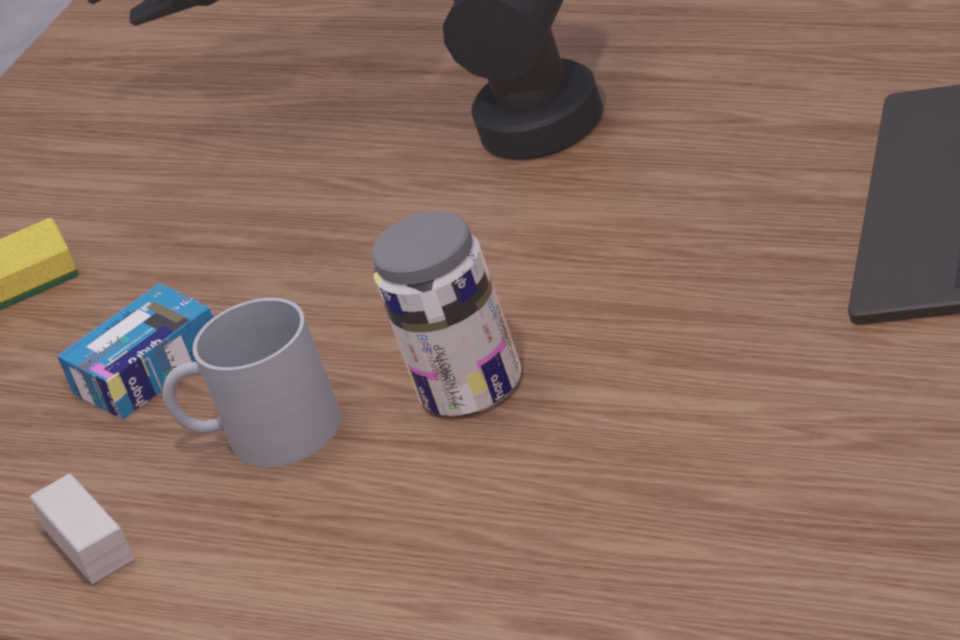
1. Looking at this photo, what's the depth of the jar at pixel x=445, y=313? In meters, please. Digits only.
2.65
2. Can you tell how far the box at pixel x=135, y=350 is from the camera? In meters, please. Digits only.
2.84
3. Depth to the mug at pixel x=261, y=383, please. In meters, please. Digits only.
2.68
